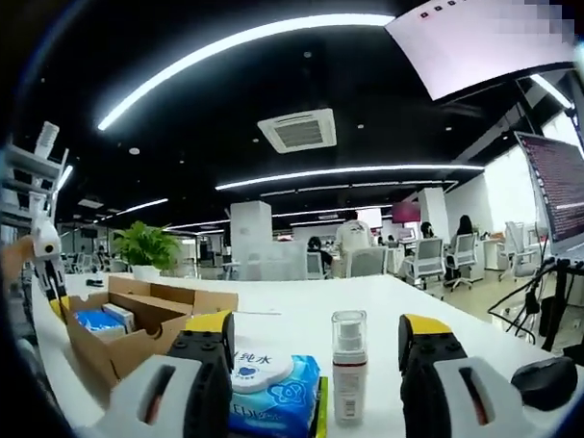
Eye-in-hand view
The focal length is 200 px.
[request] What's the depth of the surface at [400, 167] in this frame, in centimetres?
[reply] It's roughly 387 cm from the lens.
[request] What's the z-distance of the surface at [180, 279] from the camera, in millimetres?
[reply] 1223 mm or so.
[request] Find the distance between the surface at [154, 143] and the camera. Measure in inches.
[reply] Its depth is about 104 in.
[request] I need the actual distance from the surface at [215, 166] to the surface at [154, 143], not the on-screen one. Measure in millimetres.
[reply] It's about 1342 mm.
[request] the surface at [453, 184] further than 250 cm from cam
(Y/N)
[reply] Y.
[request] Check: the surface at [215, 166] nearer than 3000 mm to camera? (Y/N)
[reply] N.
